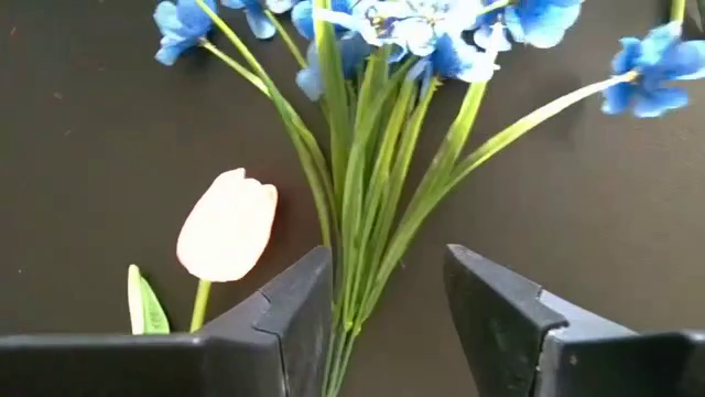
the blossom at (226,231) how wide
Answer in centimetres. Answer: 3.2 centimetres wide.
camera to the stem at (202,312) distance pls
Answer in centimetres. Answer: 16.3 centimetres or so.
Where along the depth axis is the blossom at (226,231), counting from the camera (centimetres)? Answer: About 14.2 centimetres.
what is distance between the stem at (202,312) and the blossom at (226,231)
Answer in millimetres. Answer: Somewhere around 48 millimetres.
